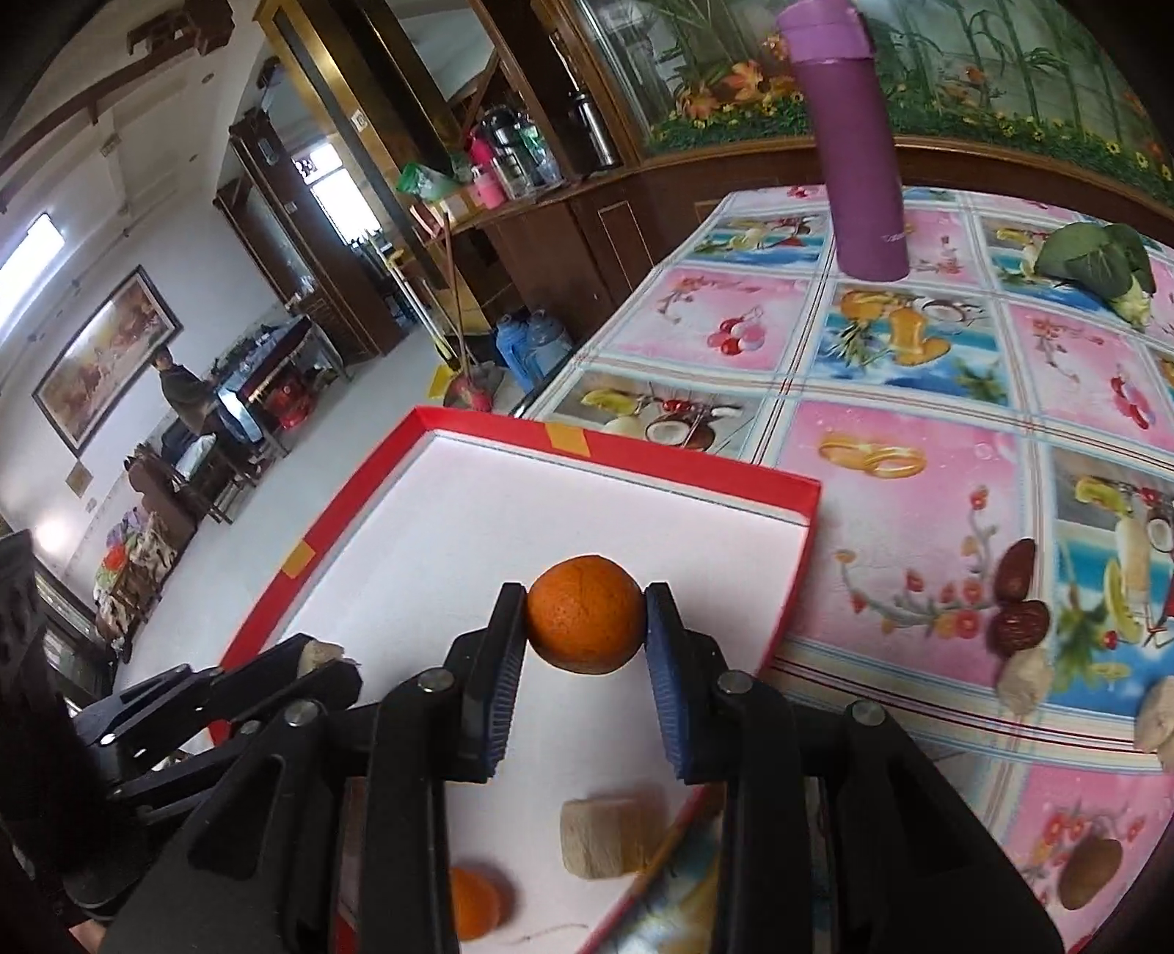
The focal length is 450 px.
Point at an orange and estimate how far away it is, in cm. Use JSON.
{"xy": [585, 607], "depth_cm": 10.6}
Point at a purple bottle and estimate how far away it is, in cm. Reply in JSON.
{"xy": [850, 140], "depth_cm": 19.7}
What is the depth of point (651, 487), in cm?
21.2
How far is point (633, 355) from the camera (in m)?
0.302
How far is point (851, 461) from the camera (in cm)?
18.4
